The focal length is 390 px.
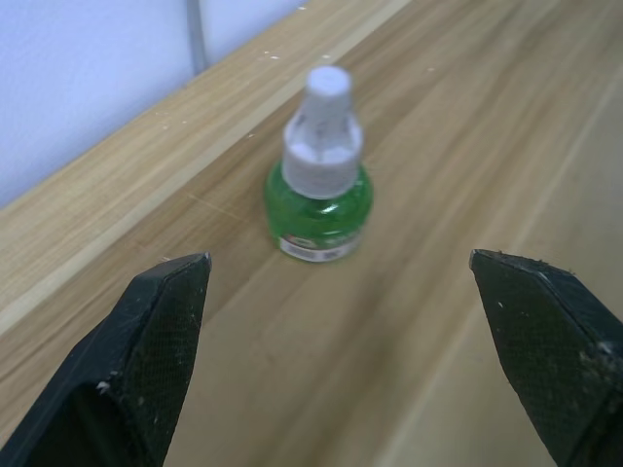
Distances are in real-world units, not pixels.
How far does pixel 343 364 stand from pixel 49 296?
0.119 metres

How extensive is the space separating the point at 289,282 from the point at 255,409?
0.048 metres

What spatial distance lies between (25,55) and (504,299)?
210mm

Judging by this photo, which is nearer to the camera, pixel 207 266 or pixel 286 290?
pixel 207 266

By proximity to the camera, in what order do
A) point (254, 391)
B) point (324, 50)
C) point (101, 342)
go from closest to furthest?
point (101, 342) < point (254, 391) < point (324, 50)

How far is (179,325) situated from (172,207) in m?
0.109

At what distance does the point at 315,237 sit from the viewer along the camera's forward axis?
142mm

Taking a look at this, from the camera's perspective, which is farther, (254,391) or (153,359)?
(254,391)

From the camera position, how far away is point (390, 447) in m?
0.129

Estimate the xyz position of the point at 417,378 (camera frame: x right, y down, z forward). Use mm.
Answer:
(38, 54, 140)

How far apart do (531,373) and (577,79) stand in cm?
21.9

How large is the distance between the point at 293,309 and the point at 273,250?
2.7cm

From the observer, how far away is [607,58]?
233 millimetres

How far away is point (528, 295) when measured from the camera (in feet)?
0.252

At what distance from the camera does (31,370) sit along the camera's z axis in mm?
134

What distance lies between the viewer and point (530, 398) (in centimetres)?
7.7

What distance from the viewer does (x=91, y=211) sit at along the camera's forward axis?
0.577ft

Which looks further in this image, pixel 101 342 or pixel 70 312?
pixel 70 312

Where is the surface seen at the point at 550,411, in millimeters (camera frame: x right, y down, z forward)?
(44, 33, 70)

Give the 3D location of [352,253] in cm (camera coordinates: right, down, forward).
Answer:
(1.7, 0.9, 16.2)

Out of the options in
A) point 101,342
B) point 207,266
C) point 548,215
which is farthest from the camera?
point 548,215

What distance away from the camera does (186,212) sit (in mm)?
173

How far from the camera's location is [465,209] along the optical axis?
0.176 m
